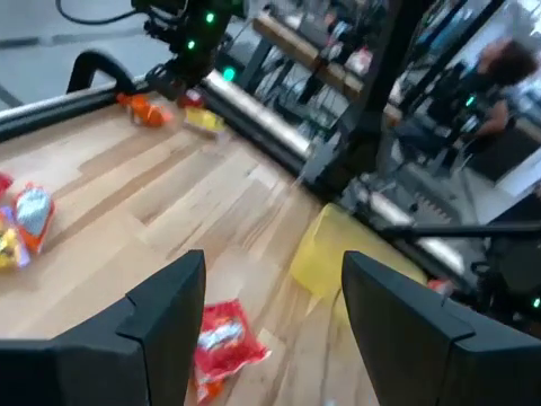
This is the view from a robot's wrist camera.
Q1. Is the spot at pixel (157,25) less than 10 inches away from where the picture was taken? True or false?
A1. False.

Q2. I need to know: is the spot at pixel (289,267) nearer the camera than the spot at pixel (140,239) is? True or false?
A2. False.

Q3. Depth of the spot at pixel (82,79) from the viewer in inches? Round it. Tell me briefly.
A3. Relative to the camera, the spot at pixel (82,79) sits at a depth of 22 inches.

